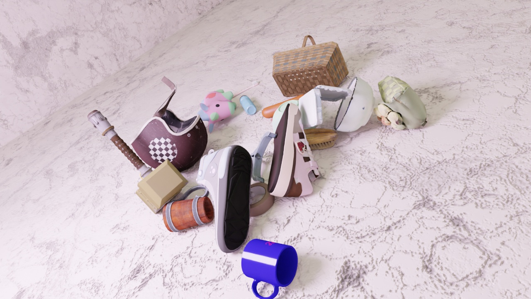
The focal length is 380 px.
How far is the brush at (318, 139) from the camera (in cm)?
108.2
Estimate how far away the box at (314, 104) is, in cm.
102.6
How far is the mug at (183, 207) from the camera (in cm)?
100.6
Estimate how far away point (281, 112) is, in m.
1.15
